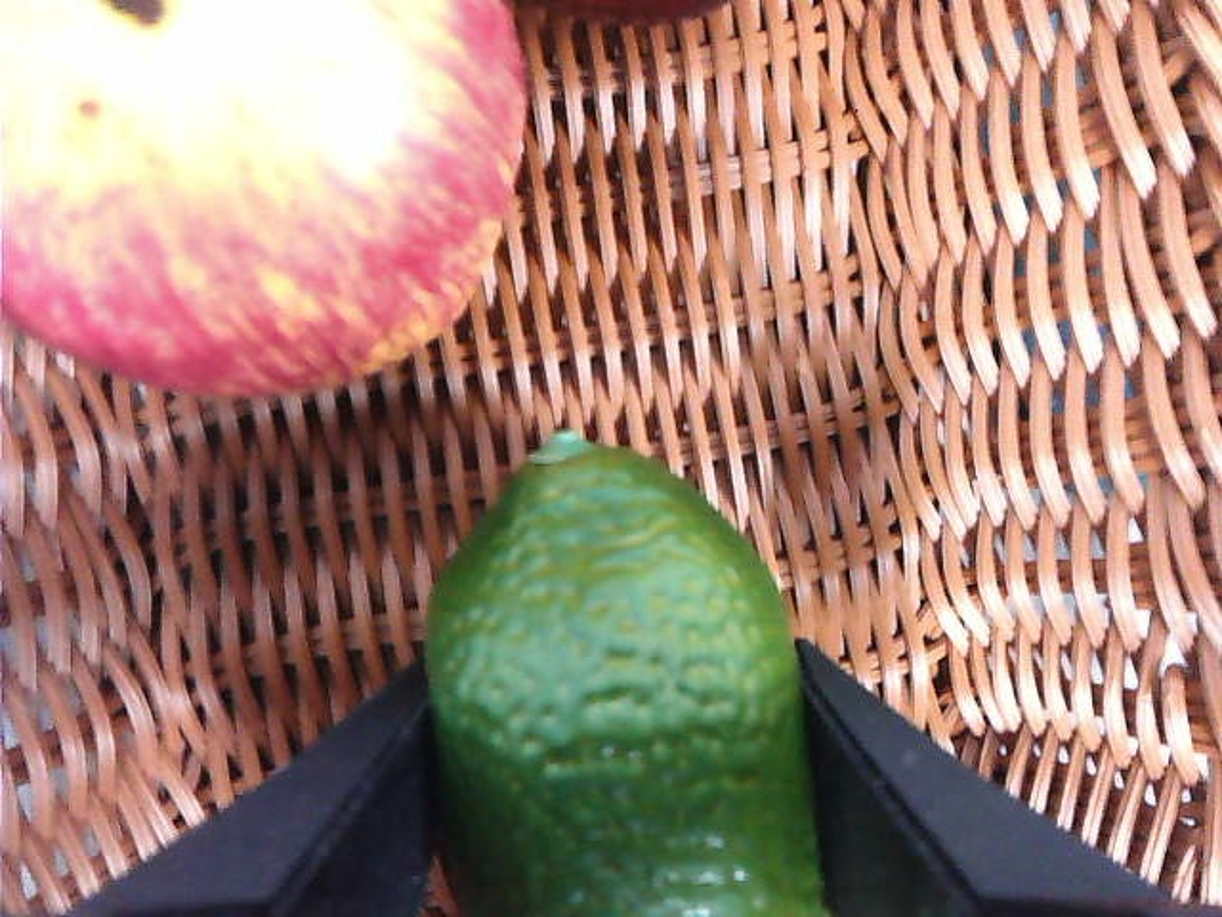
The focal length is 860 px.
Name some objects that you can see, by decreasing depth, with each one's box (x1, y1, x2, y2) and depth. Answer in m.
brown wicker basket: [0, 0, 1222, 913], 0.149 m
red yellow apple: [0, 0, 525, 395], 0.082 m

